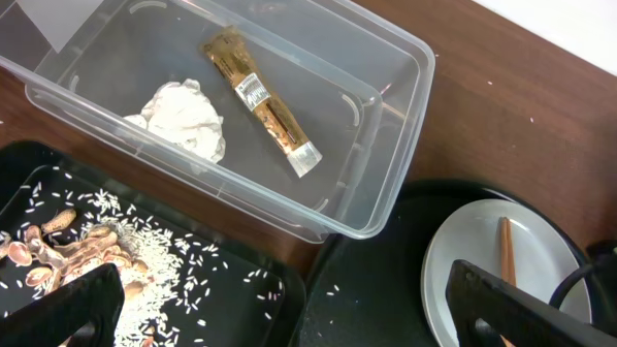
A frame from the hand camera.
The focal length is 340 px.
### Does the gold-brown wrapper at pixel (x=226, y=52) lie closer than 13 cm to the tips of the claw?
No.

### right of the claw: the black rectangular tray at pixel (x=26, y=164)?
No.

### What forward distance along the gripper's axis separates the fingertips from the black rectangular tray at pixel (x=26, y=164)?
Estimated 18.3 cm.

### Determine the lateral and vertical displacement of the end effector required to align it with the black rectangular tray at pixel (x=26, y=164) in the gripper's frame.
The gripper should go 22.3 cm left and 5.5 cm down.

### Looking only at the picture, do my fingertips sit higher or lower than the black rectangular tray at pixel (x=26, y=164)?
In the picture, the fingertips appear lower than the black rectangular tray at pixel (x=26, y=164).

